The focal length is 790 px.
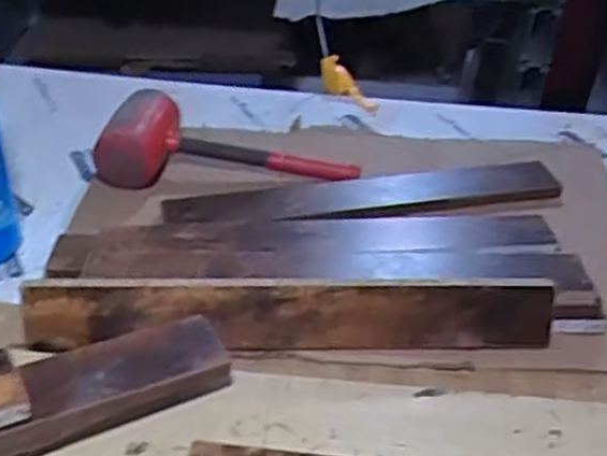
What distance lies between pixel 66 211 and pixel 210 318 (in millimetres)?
337

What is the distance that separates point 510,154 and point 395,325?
44.7 cm

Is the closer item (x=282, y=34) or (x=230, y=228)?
(x=230, y=228)

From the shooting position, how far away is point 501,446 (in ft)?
2.010

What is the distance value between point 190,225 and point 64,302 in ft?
0.609

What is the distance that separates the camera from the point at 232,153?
3.266ft

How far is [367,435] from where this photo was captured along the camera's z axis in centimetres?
62.8

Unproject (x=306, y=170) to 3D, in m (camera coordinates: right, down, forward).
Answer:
(0.004, -0.072, 0.987)

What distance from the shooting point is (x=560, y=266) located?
0.749 m

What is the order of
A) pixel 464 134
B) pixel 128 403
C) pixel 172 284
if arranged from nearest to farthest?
pixel 128 403 → pixel 172 284 → pixel 464 134

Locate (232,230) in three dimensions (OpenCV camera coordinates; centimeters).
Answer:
(-7.5, 0.3, 83.0)

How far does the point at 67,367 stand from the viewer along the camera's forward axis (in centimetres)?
62.2

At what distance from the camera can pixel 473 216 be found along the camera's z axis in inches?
35.71

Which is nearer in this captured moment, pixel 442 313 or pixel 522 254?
pixel 442 313

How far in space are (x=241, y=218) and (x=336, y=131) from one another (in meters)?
0.320

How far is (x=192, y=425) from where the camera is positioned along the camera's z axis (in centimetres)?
62.7

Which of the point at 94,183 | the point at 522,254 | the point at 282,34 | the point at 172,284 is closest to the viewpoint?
the point at 172,284

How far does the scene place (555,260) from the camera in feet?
2.502

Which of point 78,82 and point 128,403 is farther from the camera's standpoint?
point 78,82

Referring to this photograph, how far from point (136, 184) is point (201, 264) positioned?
285mm

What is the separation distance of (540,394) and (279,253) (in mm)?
275

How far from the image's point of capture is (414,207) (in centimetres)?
91.6

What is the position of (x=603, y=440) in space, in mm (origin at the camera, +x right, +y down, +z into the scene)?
(242, 171, 634)
